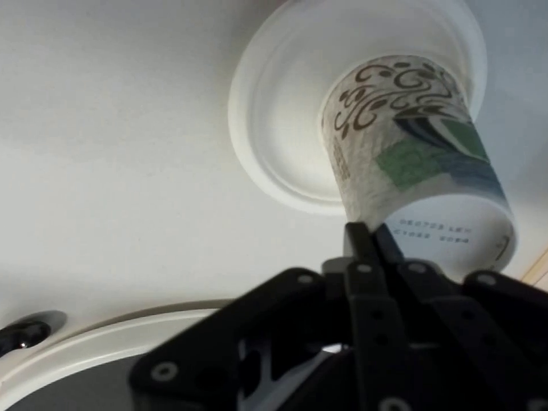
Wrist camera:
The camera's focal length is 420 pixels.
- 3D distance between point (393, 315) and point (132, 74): 7 inches
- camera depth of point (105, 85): 9 inches
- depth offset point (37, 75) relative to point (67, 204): -2 inches
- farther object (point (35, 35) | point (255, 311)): point (35, 35)
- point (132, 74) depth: 9 inches
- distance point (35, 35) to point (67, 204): 4 inches
